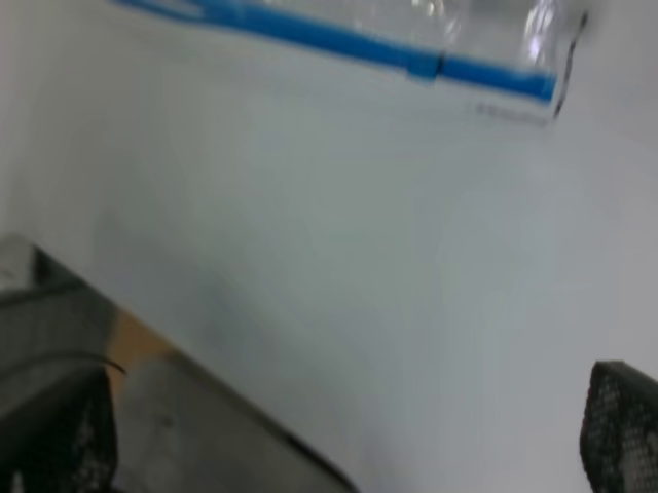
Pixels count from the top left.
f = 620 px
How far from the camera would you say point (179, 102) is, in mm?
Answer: Estimated at 393mm.
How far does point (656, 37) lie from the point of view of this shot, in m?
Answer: Its depth is about 0.244m.
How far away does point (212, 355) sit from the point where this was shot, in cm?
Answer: Estimated at 38.3cm.
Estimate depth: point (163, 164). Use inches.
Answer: I'd estimate 15.9in.
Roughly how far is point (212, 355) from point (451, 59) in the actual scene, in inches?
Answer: Close to 9.0in.
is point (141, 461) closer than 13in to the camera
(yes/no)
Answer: No
